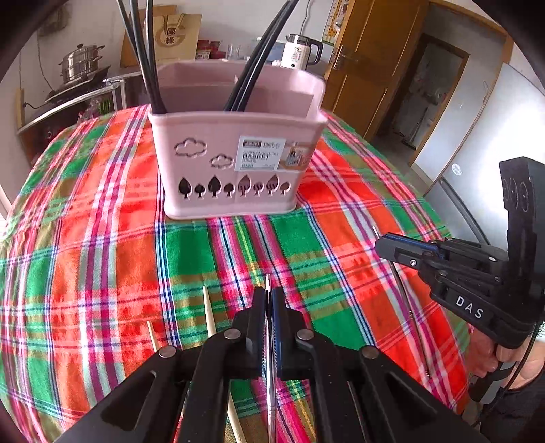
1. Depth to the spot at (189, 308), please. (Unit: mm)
around 149 millimeters
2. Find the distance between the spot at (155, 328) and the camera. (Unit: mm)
around 134 millimeters
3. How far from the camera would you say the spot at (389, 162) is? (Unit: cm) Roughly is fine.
around 39 centimeters
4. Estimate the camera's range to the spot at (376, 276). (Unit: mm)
around 204 millimeters
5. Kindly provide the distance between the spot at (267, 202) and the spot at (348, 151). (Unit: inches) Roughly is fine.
around 10 inches
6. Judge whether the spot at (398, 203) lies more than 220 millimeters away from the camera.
yes
